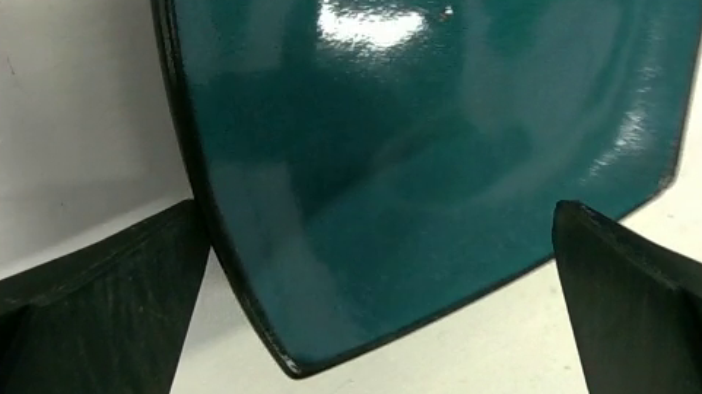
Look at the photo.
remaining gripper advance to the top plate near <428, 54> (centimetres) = 4.9
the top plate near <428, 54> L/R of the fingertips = right
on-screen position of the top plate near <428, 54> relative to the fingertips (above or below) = above
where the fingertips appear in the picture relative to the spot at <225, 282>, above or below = above
